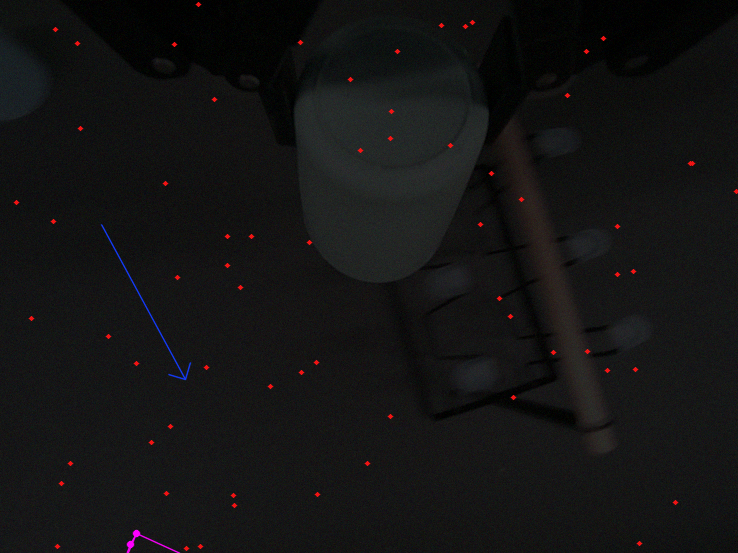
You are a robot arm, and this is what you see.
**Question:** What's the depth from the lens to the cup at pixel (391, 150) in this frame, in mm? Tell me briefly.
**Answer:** I'd say 120 mm.

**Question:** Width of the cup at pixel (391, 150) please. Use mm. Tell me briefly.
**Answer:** I'd say 54 mm.

